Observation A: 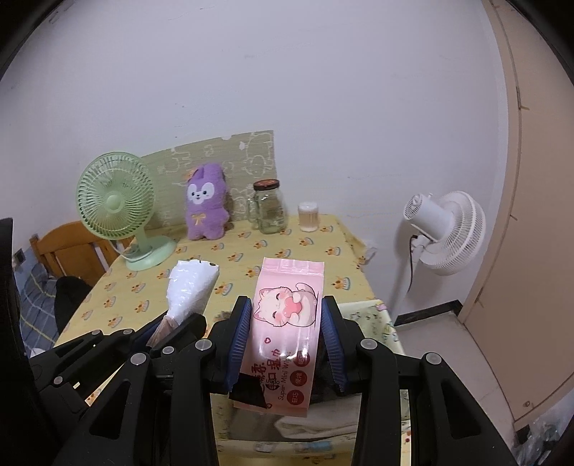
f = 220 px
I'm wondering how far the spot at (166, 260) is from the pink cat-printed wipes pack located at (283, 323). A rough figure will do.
539mm.
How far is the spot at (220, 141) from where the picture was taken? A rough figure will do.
583mm.
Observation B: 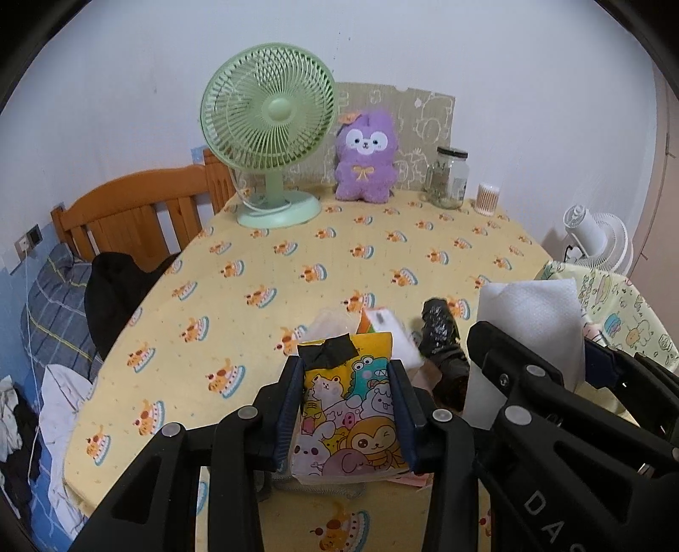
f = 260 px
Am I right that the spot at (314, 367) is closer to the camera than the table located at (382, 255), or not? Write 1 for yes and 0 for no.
1
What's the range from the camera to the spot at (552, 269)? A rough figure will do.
181mm.
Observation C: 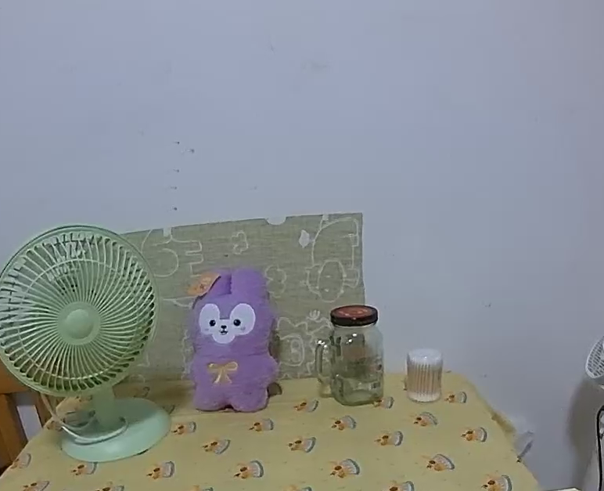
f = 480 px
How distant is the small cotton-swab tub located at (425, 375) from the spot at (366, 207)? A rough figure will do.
283mm.
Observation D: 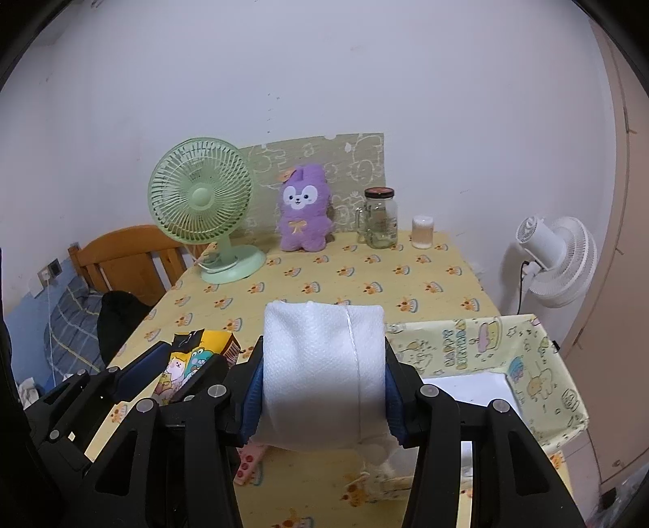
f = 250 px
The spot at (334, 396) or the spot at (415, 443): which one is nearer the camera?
The spot at (415, 443).
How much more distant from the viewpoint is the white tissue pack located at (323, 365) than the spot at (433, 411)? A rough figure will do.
23mm.
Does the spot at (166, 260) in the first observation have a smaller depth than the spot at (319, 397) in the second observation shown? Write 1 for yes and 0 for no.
0
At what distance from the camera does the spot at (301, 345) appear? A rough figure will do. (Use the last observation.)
91mm.
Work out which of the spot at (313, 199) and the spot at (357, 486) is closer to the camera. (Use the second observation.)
The spot at (357, 486).
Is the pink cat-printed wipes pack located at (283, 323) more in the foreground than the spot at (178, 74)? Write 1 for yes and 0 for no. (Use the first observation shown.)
1
